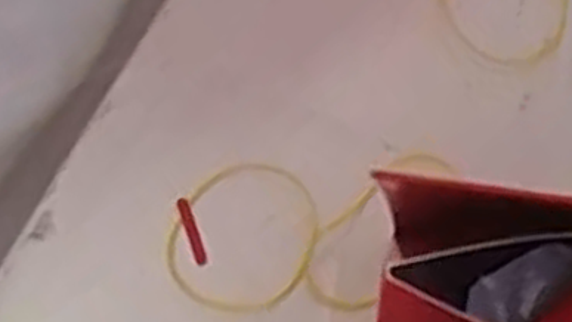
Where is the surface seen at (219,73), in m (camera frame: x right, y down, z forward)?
(-0.019, -0.025, 0.302)

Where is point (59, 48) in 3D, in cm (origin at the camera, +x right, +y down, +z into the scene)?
(-6.5, -3.3, 31.0)

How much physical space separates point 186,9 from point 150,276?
0.081m

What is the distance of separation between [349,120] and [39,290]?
0.306 feet

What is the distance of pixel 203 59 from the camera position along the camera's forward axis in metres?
0.304

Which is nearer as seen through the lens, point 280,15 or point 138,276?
point 138,276

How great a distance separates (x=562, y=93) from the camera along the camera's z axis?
28.9 cm

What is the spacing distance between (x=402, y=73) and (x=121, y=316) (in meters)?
0.100

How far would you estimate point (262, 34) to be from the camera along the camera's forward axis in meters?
0.306

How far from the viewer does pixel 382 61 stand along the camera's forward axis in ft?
0.975

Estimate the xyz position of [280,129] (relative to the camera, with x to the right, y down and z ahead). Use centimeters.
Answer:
(-0.2, -0.9, 29.3)

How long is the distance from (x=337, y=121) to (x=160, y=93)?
0.166ft

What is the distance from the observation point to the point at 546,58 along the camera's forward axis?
0.293 m

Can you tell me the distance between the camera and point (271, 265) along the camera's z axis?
0.276 metres

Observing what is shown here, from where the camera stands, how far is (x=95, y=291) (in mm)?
279

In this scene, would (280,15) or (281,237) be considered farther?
(280,15)

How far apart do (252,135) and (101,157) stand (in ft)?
0.136

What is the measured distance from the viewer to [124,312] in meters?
0.276

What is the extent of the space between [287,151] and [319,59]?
1.19 inches

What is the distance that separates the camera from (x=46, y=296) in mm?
280
